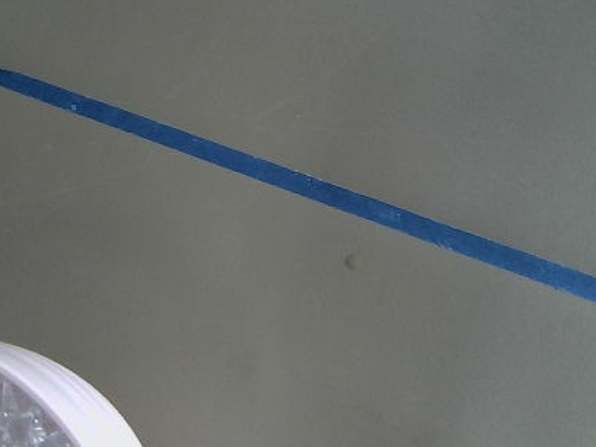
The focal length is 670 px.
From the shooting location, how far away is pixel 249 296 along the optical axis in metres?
0.318

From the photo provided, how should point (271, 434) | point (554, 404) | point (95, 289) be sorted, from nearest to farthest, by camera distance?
point (554, 404), point (271, 434), point (95, 289)

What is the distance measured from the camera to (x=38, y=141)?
1.128ft

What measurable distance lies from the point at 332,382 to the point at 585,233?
12.9cm

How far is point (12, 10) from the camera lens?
34.9 cm

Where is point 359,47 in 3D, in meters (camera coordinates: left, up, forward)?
(-0.028, 0.082, 0.310)

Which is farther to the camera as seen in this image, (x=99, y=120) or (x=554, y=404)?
(x=99, y=120)

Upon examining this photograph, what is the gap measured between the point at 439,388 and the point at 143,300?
14.5 centimetres

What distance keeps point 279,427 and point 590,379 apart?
0.138 m

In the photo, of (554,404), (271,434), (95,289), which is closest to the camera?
(554,404)

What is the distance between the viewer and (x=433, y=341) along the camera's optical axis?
300mm

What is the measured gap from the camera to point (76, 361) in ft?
1.102

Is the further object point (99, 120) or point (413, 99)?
point (99, 120)

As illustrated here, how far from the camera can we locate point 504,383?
29.3cm

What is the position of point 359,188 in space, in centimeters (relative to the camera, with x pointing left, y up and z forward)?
(-2.8, 1.6, 30.9)

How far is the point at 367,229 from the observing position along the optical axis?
1.009ft

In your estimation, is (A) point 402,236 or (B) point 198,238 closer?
(A) point 402,236

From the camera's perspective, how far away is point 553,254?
0.290 m

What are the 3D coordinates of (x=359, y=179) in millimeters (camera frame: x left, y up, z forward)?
(-28, 20, 309)

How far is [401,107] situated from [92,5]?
0.543ft

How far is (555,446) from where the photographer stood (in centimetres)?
28.8

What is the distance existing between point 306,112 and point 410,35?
5.9cm

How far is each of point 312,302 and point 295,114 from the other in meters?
0.088
